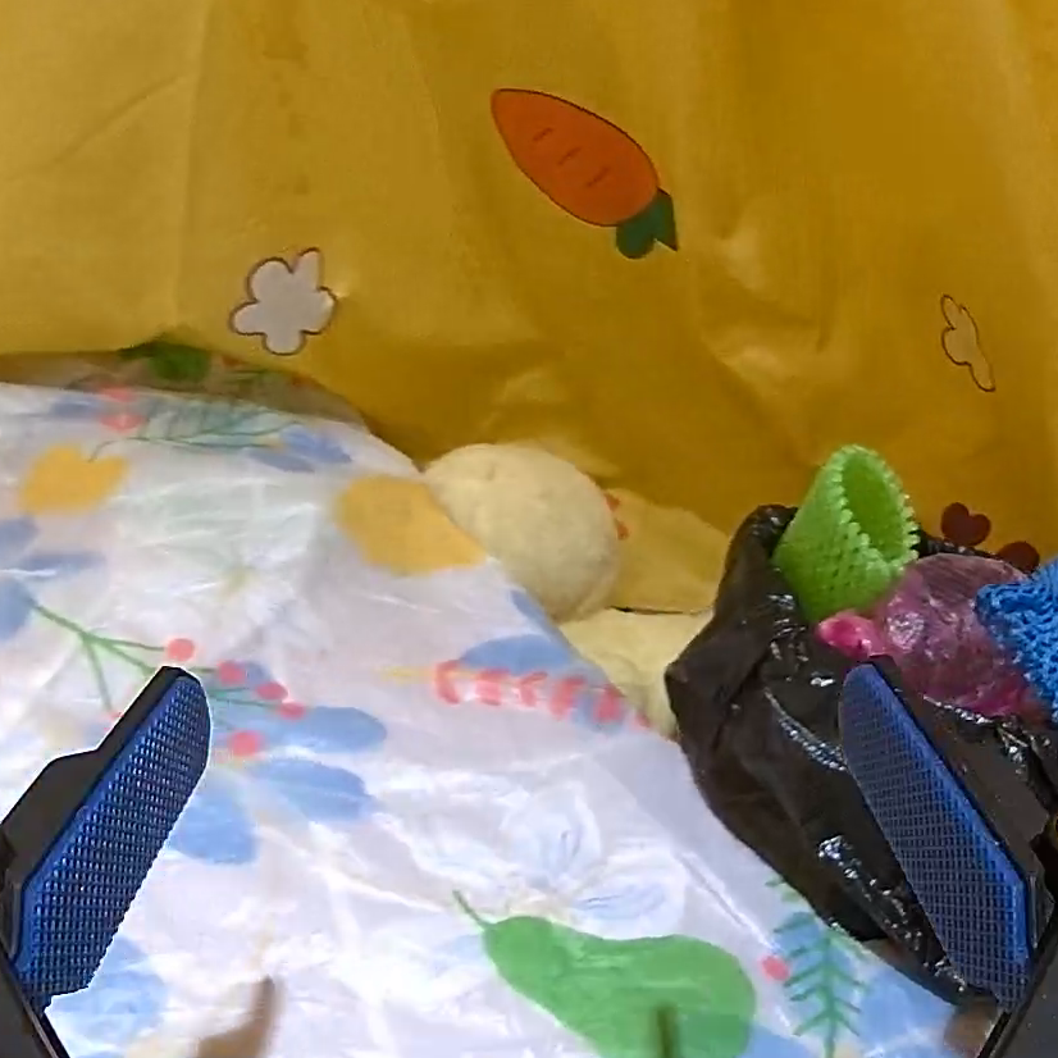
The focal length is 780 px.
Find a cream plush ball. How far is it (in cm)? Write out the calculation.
Pixel: (537, 516)
Opposite edges: (466, 447), (612, 589)
Apparent size = √((612 - 466)² + (589 - 447)²) = 204 px
Real size ≈ 12.6 cm
Distance from the camera = focal length × real size / apparent size = 780 × 12.6 / 204 = 48.2 cm
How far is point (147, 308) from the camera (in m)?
0.40
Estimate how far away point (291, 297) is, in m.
0.43
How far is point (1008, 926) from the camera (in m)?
0.06
